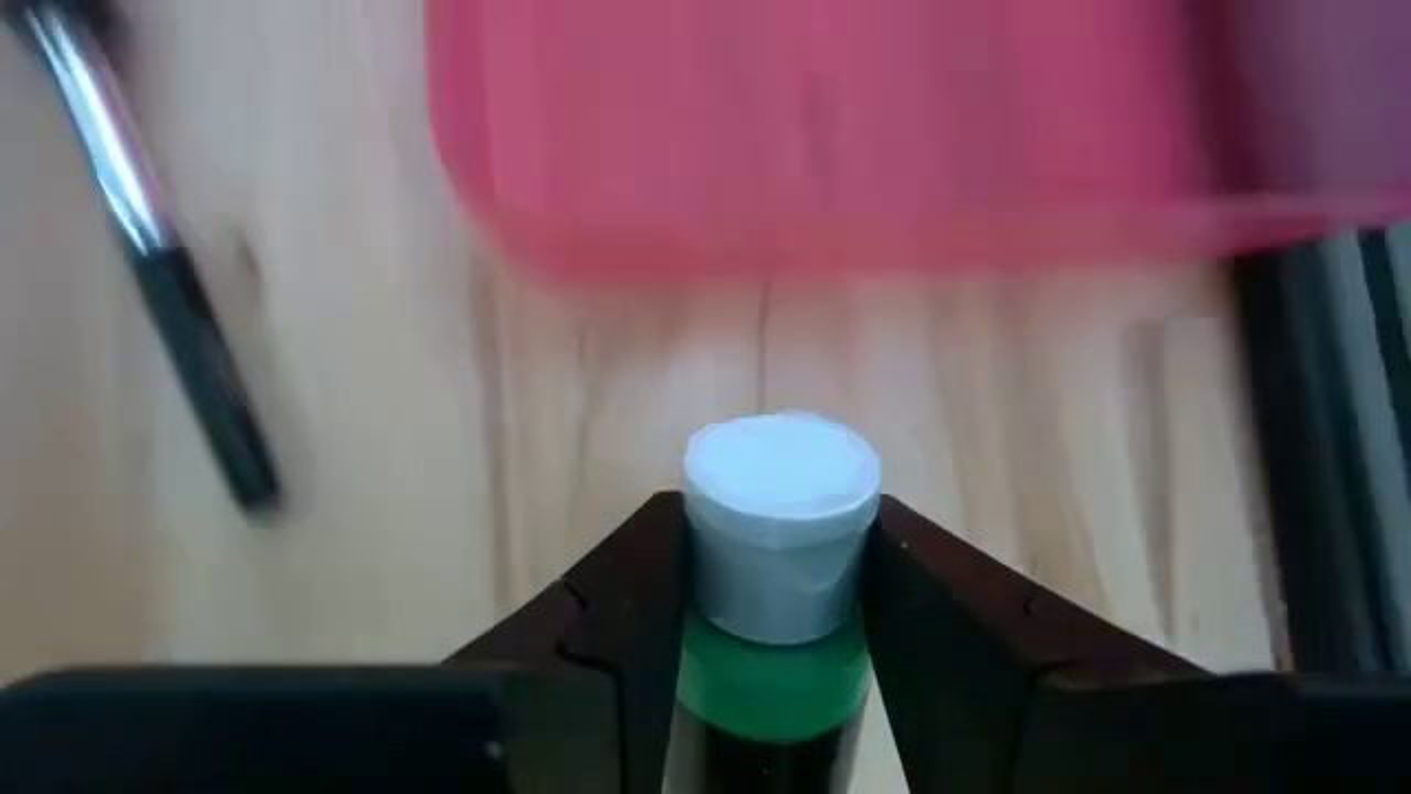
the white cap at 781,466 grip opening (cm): 2.2
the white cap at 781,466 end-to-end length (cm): 3.1
